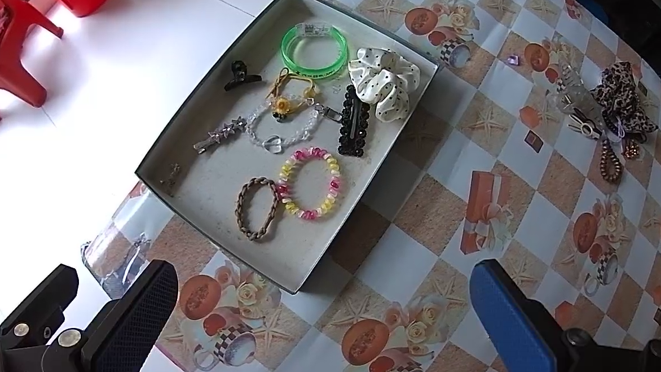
- If someone looks at this photo as it is, which side, left or right, should they search for the leopard-print fabric bow? Format: JSON
- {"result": "right"}
- Is it false that the shallow grey tray seen at column 207, row 183 sits left of the photo's centre? Format: JSON
- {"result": "no"}
